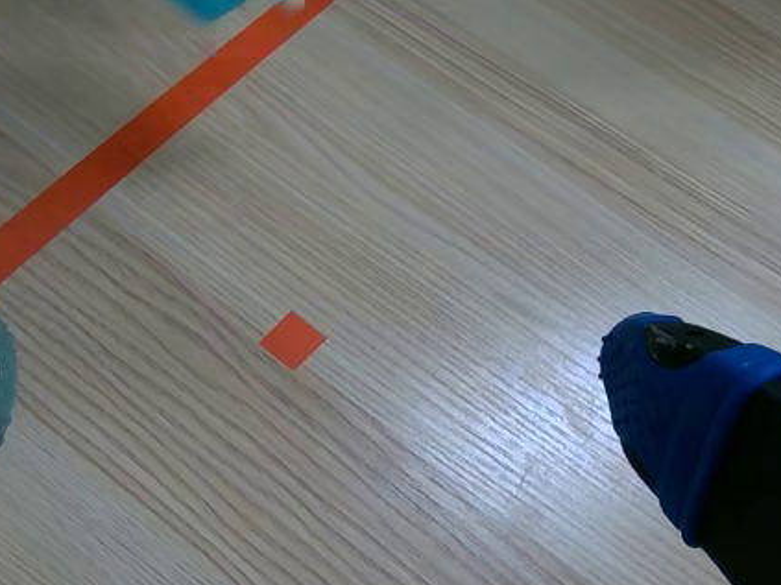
Operator: In the real world, how wide is the small orange square @ (292, 340)?
Robot: about 2.0 cm
Operator: Please tell me the depth of the small orange square @ (292, 340) as seen from the camera.
Robot: about 29.8 cm
